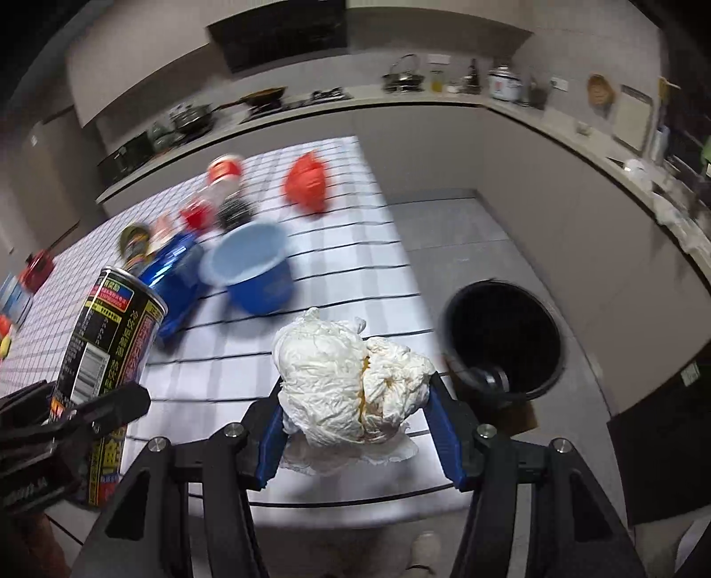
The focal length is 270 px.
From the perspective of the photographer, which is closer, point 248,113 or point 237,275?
point 237,275

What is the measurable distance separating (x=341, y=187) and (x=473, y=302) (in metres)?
0.32

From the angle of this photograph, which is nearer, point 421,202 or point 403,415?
point 403,415

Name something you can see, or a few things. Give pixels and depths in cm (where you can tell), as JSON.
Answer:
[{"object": "round black trash bin", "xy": [502, 338], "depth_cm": 53.1}, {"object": "black can", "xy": [107, 351]}, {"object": "blue bowl", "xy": [249, 271]}, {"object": "red bag", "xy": [309, 182], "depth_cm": 29.8}, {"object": "white tiled table", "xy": [338, 249], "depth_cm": 27.4}, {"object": "crumpled white paper wad", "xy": [351, 378], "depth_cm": 9.4}]

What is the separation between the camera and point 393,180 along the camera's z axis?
5.600 ft

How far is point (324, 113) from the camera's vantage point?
131.1 cm

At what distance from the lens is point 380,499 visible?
5.11 inches

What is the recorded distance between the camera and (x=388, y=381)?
97 mm

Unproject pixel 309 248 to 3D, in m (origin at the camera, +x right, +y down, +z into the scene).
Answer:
(-0.052, -0.061, 0.281)

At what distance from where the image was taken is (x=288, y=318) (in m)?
0.22

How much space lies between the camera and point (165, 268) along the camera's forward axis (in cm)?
20.3

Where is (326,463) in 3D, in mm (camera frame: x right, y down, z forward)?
(-14, 67, 101)

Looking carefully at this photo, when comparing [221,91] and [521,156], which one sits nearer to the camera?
[521,156]

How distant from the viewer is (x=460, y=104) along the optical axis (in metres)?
1.29

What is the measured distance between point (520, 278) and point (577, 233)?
0.47 metres

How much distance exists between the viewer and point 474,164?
1.62 metres

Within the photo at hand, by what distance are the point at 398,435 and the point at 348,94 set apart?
1962mm

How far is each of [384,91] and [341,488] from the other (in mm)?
2030
